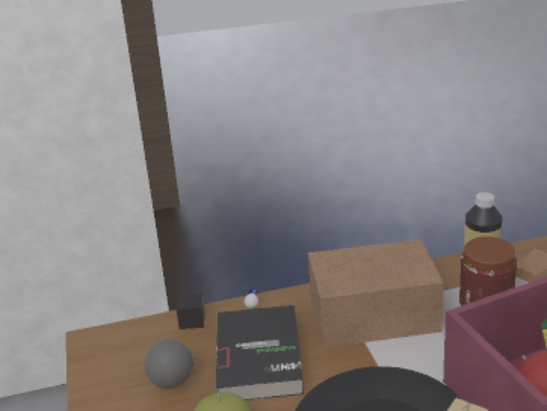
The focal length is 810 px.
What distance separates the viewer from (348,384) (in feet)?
3.63

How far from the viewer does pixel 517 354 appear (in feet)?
3.73

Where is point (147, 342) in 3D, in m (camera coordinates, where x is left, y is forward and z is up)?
(0.188, 1.247, -0.206)

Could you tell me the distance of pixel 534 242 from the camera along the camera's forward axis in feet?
4.62

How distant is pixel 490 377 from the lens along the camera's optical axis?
0.99m

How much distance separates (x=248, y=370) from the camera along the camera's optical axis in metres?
1.13

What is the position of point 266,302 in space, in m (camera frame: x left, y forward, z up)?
(0.010, 1.312, -0.156)

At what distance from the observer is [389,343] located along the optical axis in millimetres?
1197

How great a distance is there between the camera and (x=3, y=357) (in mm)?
2348

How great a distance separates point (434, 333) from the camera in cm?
121.0

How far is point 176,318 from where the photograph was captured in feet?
4.25
